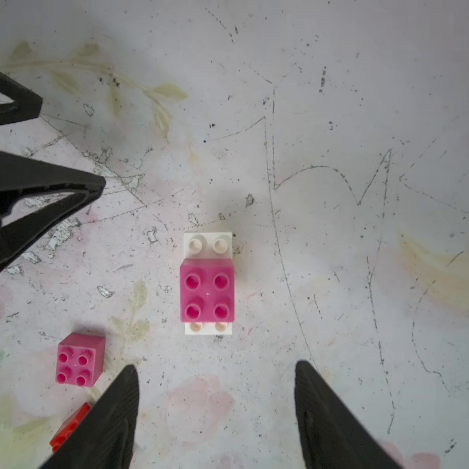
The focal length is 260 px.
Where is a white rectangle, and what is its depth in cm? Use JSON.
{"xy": [208, 242], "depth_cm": 16.8}
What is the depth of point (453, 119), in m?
0.22
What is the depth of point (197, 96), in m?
0.22
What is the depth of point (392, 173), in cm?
22.1
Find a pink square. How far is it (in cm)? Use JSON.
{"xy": [206, 291], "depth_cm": 14.8}
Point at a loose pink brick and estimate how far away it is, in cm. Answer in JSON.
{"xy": [79, 359], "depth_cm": 21.4}
